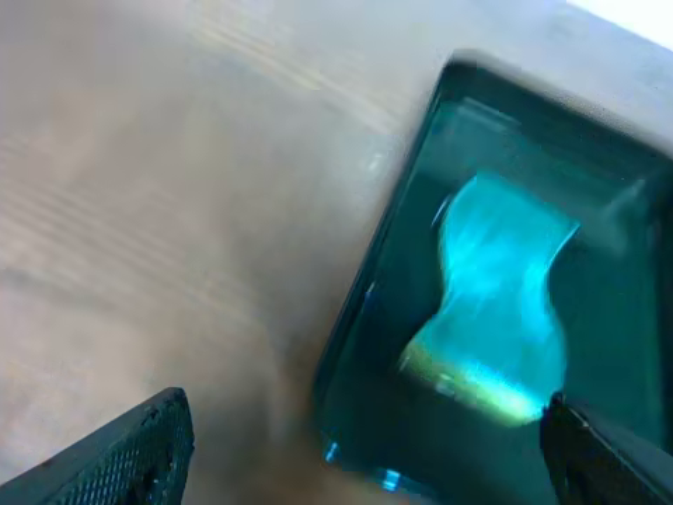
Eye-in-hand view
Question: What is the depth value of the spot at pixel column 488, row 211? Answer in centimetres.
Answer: In camera coordinates, the spot at pixel column 488, row 211 has a depth of 24.1 centimetres.

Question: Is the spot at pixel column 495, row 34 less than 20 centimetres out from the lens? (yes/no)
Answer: no

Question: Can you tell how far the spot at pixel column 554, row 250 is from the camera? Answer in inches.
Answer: Relative to the camera, the spot at pixel column 554, row 250 sits at a depth of 9.3 inches.

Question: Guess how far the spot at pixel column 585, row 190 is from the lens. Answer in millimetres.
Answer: The range from the camera to the spot at pixel column 585, row 190 is 311 millimetres.

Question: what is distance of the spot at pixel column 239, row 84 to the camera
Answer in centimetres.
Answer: The z-distance from the camera to the spot at pixel column 239, row 84 is 29.6 centimetres.

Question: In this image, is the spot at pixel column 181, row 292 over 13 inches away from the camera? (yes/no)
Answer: no

